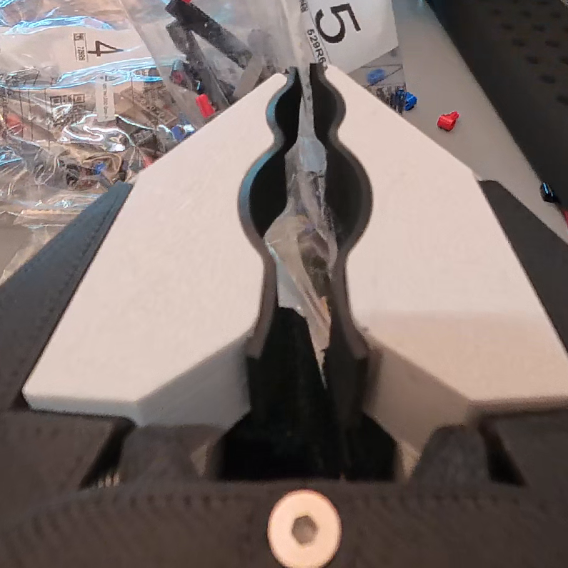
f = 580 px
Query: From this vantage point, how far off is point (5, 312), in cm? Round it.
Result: 8 centimetres
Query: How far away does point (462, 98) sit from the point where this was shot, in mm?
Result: 342 millimetres
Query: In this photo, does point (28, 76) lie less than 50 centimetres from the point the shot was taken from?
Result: yes
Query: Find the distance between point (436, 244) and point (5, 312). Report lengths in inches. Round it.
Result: 2 inches
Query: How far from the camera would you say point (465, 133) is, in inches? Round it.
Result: 13 inches
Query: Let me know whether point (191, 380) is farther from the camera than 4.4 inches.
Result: no
